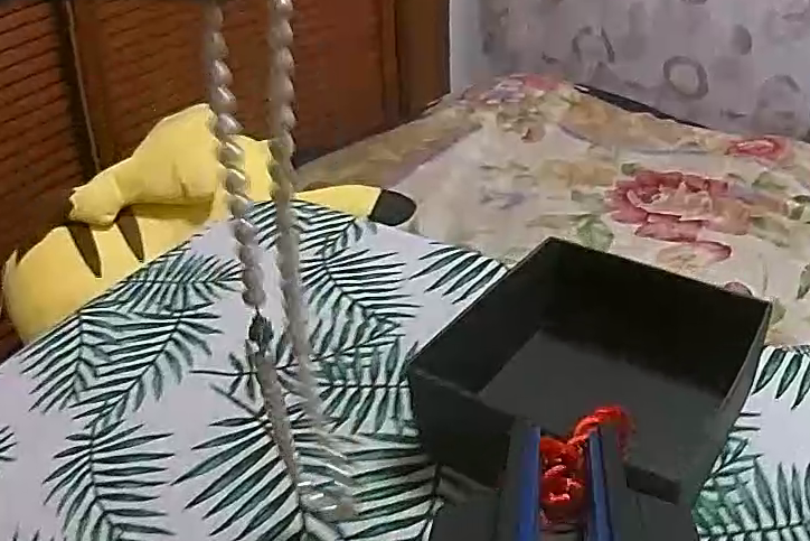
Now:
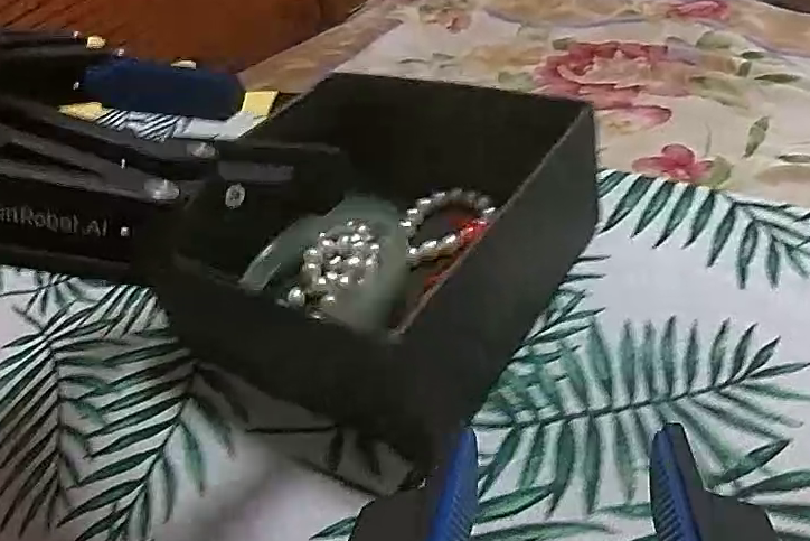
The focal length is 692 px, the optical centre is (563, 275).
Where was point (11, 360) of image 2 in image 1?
[225, 438]
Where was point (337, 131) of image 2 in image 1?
[542, 287]
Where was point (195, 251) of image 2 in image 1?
[448, 374]
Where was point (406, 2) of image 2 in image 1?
[484, 106]
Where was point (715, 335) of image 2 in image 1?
out of view
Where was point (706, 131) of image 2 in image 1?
[762, 271]
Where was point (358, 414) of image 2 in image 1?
hidden
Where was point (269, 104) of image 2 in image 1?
[374, 200]
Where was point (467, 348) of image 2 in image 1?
[697, 482]
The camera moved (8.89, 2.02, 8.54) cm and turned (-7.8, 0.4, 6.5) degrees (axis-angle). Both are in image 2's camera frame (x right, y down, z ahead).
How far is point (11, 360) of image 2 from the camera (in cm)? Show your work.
Match in image 1: (225, 438)
Lens distortion: too large to triangulate
Depth ≈ 24.5 cm
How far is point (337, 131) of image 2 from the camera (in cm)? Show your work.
Match in image 1: (542, 287)
Lens distortion: too large to triangulate
Depth ≈ 29.8 cm
